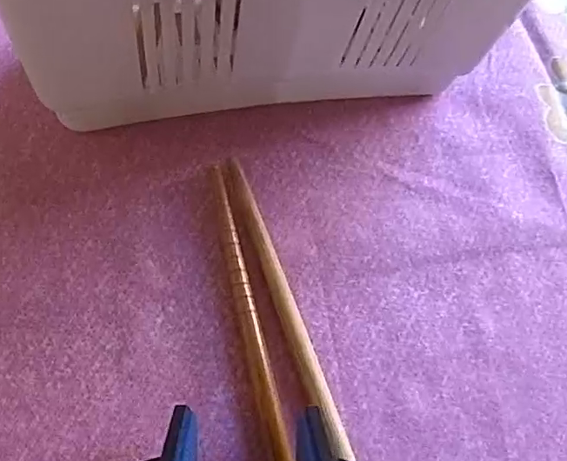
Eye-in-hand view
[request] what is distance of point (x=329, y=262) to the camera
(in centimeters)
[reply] 15.4
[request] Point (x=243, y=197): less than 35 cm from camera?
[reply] yes
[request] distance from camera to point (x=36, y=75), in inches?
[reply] 4.8
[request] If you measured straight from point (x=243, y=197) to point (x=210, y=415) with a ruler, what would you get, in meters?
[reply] 0.062
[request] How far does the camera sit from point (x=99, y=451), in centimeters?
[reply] 12.7
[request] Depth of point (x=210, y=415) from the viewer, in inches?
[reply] 5.3
